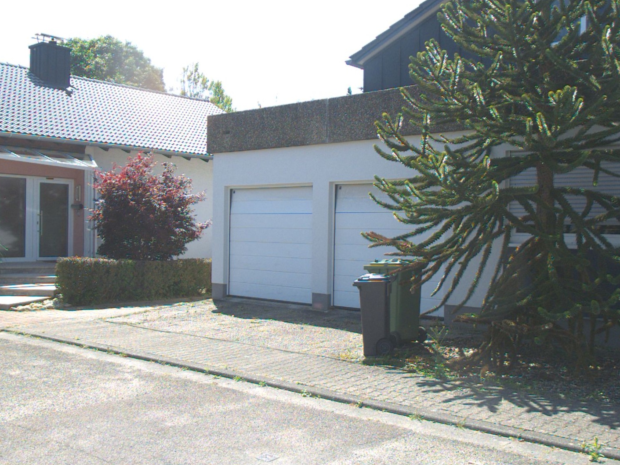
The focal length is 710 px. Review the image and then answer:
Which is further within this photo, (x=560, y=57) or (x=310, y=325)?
(x=310, y=325)

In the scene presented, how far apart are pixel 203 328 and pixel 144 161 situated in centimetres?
723

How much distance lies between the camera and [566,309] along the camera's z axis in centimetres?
757

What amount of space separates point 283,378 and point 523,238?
471cm

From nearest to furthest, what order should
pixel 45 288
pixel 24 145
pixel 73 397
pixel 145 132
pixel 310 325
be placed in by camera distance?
pixel 73 397, pixel 310 325, pixel 45 288, pixel 24 145, pixel 145 132

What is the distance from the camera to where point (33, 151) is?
17084 millimetres

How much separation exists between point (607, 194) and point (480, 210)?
2.24 m

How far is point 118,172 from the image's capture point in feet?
64.5

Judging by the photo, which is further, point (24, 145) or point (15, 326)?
point (24, 145)

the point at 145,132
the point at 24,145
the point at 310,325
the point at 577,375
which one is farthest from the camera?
the point at 145,132

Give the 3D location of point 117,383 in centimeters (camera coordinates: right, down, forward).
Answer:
(-197, 148, 721)

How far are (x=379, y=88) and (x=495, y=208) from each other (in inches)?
233

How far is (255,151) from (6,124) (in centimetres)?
720

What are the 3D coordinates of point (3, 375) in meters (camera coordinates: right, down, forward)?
(-3.31, 1.47, 7.55)

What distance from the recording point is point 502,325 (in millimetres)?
7466

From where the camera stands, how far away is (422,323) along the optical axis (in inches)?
373

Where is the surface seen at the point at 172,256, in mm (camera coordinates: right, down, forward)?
(-3510, 576, 17932)

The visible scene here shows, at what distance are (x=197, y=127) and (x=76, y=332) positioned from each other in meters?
14.5

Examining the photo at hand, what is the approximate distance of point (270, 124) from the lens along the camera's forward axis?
13.3 m

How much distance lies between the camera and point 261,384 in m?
7.36

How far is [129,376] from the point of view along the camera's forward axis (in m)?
7.59

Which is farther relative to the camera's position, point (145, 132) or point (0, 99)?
point (145, 132)

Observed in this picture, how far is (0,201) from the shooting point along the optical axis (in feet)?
65.4
